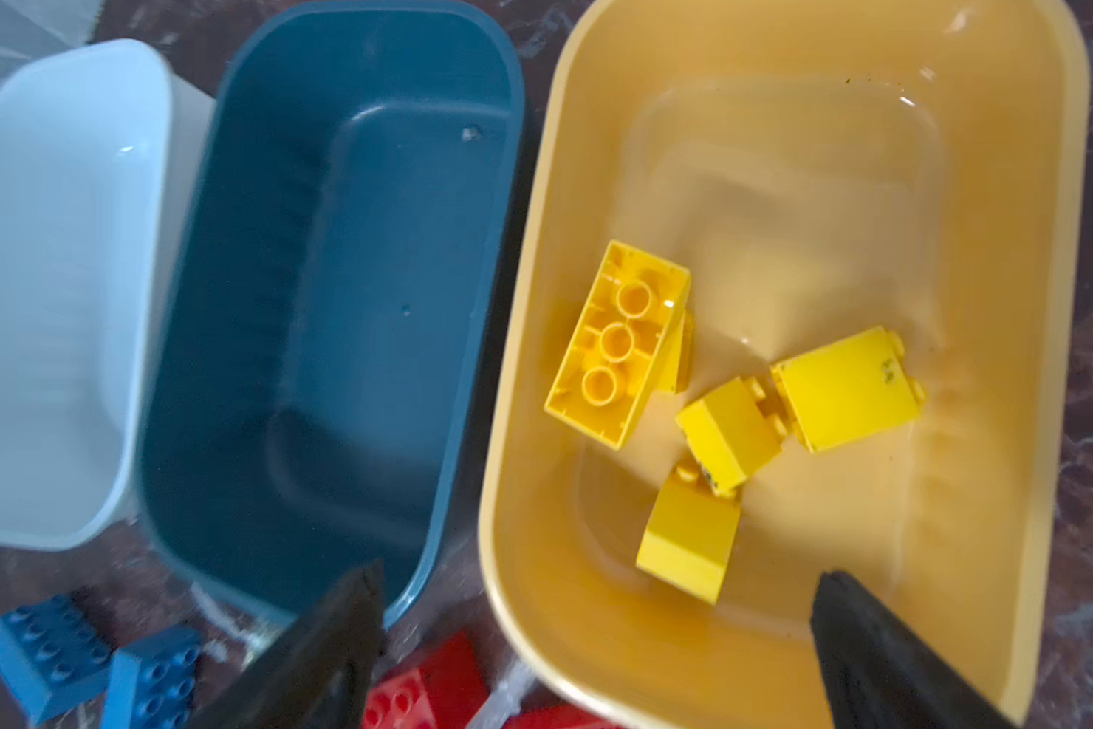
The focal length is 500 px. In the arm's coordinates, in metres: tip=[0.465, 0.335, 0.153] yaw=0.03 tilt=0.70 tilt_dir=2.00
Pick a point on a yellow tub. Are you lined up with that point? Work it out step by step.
Yellow tub: pixel (817, 120)
Where the gripper would land if lowered vertically: (671, 487)
Offset right in the image ≈ 0.067 m
Offset up in the image ≈ 0.145 m
Image right, in the arm's axes = (cos(yaw), sin(yaw)) = (cos(0.03), sin(0.03)) = (1.000, 0.030)
Image up, in the arm's axes = (-sin(yaw), cos(yaw)) = (-0.030, 1.000)
Move = offset right × image right + offset up × image up = 0.067 × (1.000, 0.030) + 0.145 × (-0.030, 1.000) = (0.063, 0.147) m
Target = tip + move = (0.465, 0.335) + (0.063, 0.147) = (0.528, 0.482) m
Length of the move = √(0.063² + 0.147²) = 0.160 m
Lined up (within 0.02 m)? 0.160 ≥ 0.02, so no
